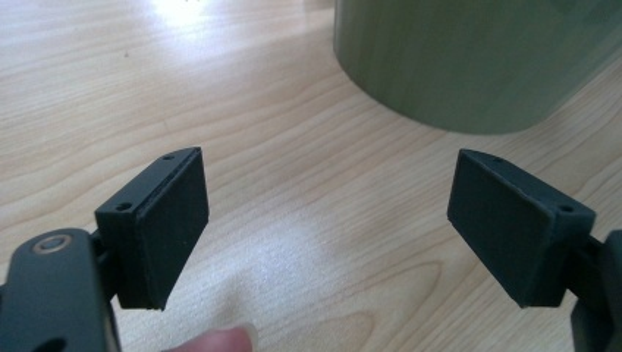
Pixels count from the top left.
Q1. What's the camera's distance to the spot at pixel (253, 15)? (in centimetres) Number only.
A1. 24

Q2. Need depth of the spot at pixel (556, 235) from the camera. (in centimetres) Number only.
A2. 7

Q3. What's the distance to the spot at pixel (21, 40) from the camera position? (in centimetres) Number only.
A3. 21

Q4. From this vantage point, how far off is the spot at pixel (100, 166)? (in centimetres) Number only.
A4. 16

